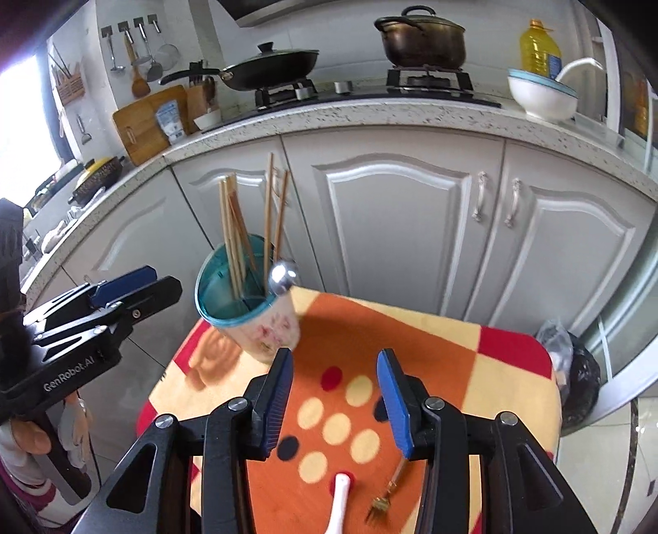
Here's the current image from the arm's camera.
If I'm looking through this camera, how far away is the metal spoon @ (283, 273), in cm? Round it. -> 26 cm
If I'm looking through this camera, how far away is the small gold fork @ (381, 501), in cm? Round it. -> 20 cm
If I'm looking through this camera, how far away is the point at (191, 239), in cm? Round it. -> 79 cm
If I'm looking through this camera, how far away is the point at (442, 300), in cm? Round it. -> 66 cm
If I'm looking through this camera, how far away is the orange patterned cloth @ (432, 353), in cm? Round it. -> 31 cm
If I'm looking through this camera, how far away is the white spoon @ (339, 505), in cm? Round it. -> 20 cm
